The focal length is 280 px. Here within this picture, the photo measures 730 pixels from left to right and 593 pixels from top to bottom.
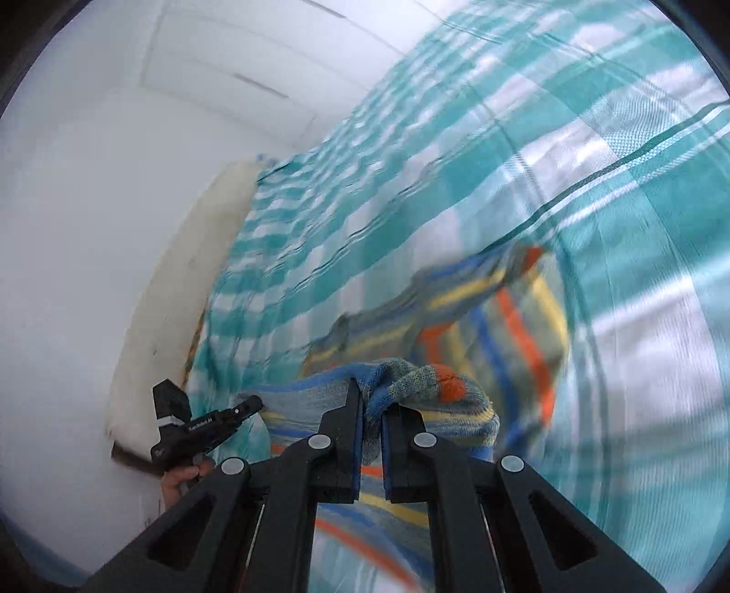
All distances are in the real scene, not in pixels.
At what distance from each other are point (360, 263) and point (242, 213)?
1.108 m

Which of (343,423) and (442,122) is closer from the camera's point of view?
(343,423)

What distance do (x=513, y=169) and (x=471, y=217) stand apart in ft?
0.207

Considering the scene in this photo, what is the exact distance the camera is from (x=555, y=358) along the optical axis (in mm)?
137

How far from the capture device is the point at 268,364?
0.613 m

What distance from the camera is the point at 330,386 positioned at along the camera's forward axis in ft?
0.471

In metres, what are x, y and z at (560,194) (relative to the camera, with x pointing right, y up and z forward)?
(0.141, 0.088, 0.159)

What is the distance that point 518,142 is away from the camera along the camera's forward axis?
8.12 inches

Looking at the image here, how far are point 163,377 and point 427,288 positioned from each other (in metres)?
1.060

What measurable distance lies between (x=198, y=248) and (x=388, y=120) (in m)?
0.971

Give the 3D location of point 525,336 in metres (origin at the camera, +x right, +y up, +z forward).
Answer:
(0.100, -0.015, 0.160)

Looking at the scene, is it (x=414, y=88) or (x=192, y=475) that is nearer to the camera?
(x=192, y=475)

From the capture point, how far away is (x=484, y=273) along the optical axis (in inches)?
8.30

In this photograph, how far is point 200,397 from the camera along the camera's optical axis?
70.0cm

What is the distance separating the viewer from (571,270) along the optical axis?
0.470 feet

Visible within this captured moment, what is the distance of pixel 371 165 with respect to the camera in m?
0.578

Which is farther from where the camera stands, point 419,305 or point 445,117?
point 445,117
